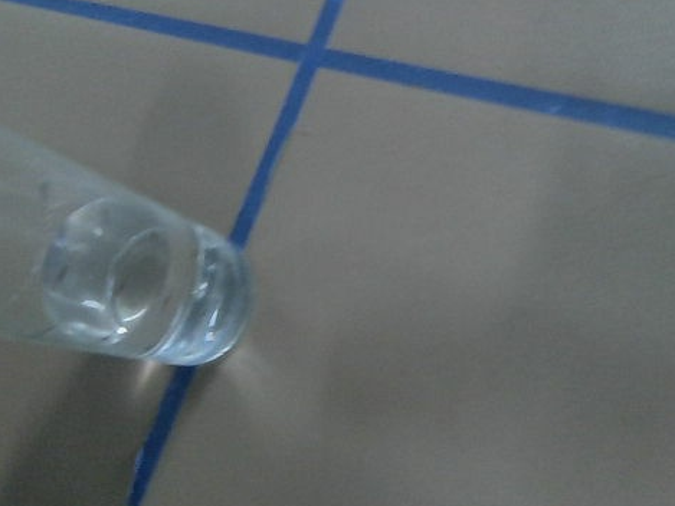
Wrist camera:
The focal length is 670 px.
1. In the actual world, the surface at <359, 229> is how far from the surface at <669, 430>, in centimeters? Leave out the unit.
13.6
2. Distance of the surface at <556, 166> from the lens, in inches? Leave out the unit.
10.2
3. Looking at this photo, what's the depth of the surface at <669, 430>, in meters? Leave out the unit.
0.225
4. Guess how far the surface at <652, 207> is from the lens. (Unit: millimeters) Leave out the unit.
243
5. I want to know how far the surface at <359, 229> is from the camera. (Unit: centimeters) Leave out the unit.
28.0
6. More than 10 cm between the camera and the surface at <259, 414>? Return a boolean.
True
